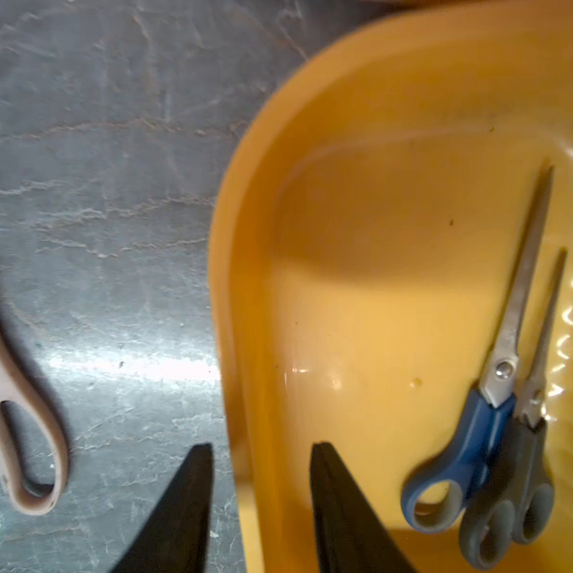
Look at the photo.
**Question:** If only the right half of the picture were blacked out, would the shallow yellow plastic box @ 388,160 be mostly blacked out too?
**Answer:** Yes.

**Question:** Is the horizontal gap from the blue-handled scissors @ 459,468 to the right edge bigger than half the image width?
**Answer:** No.

